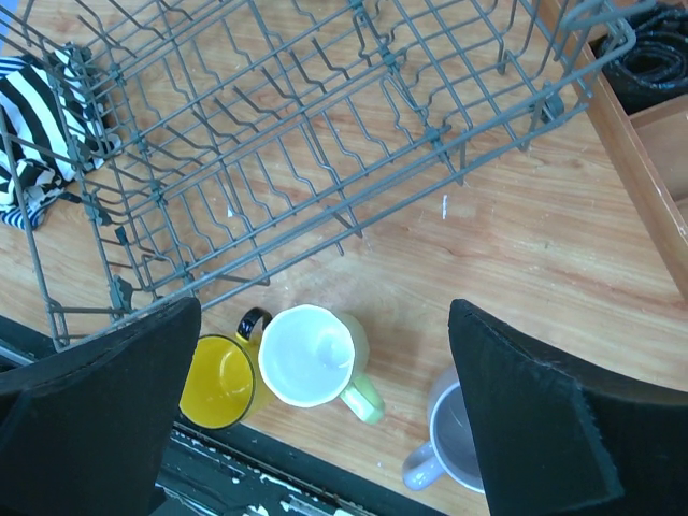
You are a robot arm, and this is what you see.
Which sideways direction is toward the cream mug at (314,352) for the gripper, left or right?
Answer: left
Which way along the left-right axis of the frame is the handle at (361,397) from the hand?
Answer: right
